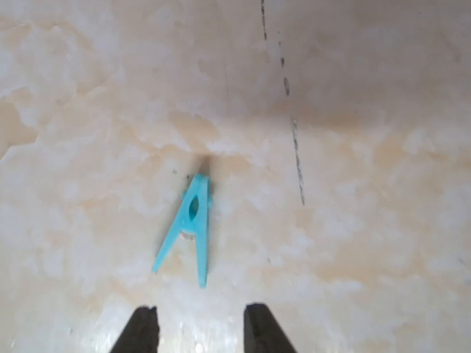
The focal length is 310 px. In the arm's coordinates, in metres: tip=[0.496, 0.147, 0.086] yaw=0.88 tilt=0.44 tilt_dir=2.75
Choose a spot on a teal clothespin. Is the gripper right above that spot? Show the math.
Teal clothespin: pixel (192, 216)
Going straight down, the gripper lands at: (215, 248)
Error right in the picture ≈ -0.012 m
Error up in the picture ≈ 0.019 m
Picture right, in the arm's axes = (cos(yaw), sin(yaw)) = (cos(0.88), sin(0.88)) = (0.637, 0.771)
Picture up, in the arm's axes = (-sin(yaw), cos(yaw)) = (-0.771, 0.637)
Move = error right * picture right + error up * picture up = -0.012 * (0.637, 0.771) + 0.019 * (-0.771, 0.637) = (-0.022, 0.003) m
New position = tip + move = (0.496, 0.147) + (-0.022, 0.003) = (0.474, 0.150) m
Length of the move = sqrt((-0.022)^2 + 0.003^2) = 0.022 m
Lined up (within 0.02 m)? 0.022 >= 0.02, so no
